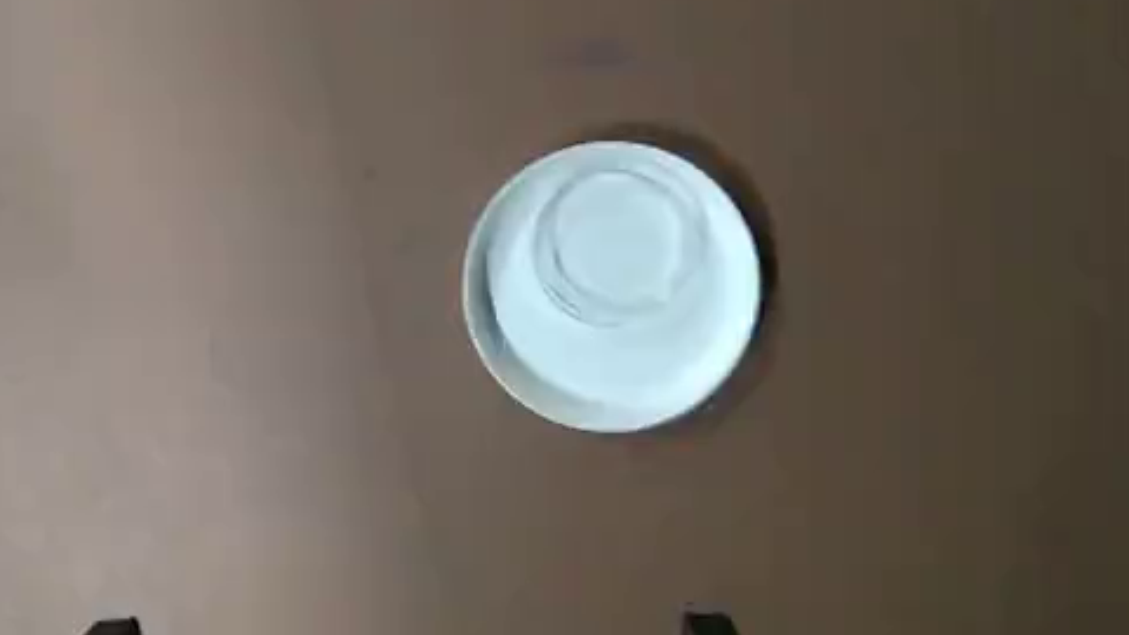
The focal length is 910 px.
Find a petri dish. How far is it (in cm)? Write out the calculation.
Location: (612, 245)
Edge pixels: (462, 286), (763, 286)
Apparent size = 763 − 462 = 301 px
Actual size ≈ 19.0 cm
Depth = focal length × actual size / apparent size = 910 × 19.0 / 301 = 57.4 cm
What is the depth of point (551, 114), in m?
0.578
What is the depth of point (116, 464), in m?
0.639
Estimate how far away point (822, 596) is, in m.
0.618
